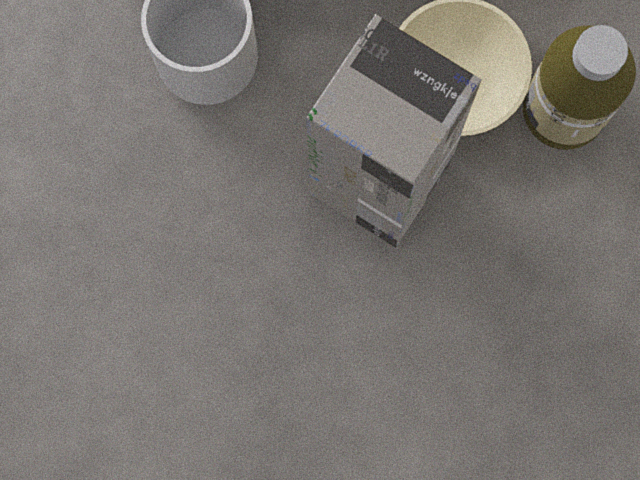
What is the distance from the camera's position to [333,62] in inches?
37.21

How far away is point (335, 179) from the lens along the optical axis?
0.835 m

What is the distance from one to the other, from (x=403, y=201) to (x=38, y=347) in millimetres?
284

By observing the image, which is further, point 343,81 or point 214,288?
point 214,288

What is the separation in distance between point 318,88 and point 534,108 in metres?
0.148

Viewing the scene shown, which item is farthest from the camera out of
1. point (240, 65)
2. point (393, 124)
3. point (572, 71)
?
point (240, 65)

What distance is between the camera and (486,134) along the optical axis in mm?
936

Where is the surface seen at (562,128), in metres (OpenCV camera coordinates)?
(0.155, -0.071, 0.885)

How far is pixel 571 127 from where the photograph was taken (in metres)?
0.877

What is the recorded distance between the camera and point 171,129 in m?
0.938

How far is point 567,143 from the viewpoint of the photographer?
0.916 meters

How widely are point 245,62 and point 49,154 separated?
15.1cm

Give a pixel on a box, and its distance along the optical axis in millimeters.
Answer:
(387,129), 733 millimeters

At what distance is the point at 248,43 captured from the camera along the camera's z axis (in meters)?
0.879

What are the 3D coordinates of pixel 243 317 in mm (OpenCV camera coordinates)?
(-51, 51, 915)

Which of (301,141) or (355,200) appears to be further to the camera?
(301,141)

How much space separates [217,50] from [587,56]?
264mm

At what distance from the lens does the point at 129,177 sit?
0.932 metres
